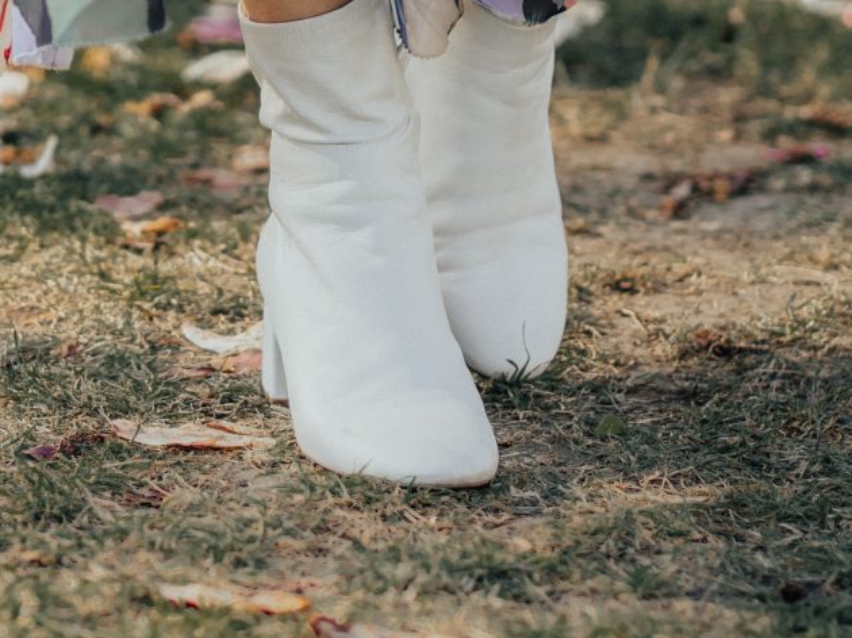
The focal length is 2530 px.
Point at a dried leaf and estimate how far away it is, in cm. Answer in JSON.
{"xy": [190, 435], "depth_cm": 121.8}
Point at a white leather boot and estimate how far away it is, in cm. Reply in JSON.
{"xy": [355, 257], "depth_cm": 121.3}
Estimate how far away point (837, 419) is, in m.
1.25
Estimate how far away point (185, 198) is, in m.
1.58
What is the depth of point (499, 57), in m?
1.29
